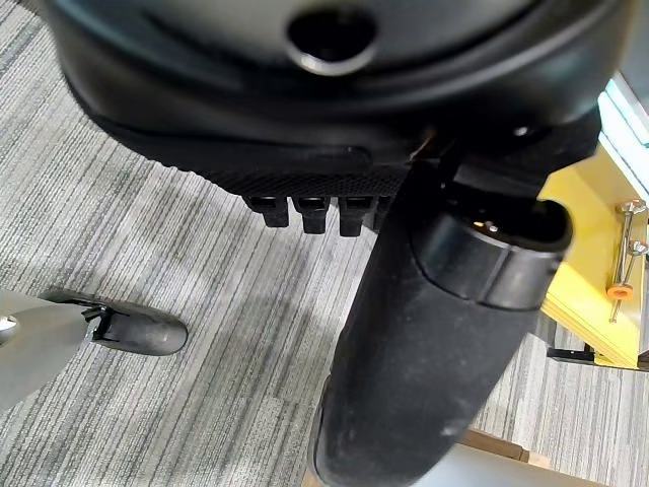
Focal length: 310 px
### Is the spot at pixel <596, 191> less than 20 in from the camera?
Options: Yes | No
No

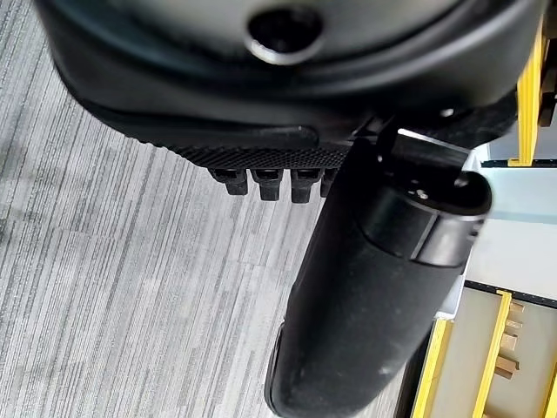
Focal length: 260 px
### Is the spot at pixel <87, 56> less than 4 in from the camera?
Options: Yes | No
Yes

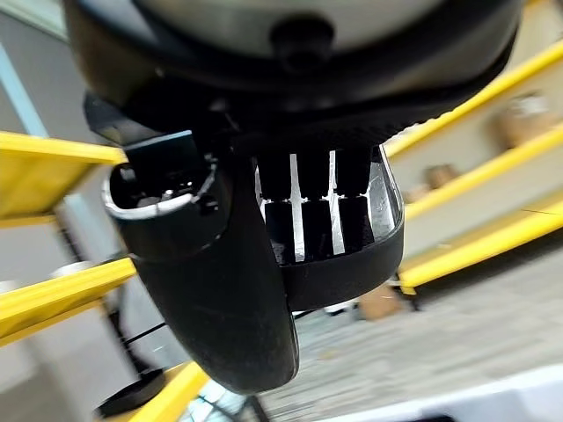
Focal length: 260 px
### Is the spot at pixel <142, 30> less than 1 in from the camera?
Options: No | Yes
No

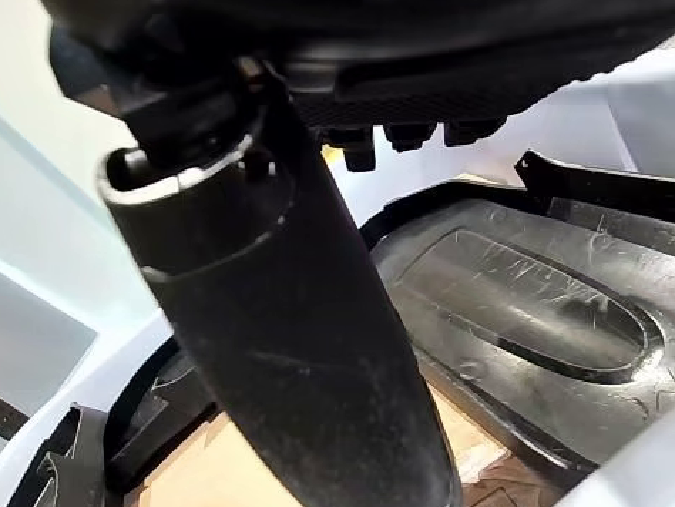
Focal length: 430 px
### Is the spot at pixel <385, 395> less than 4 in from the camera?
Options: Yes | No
Yes

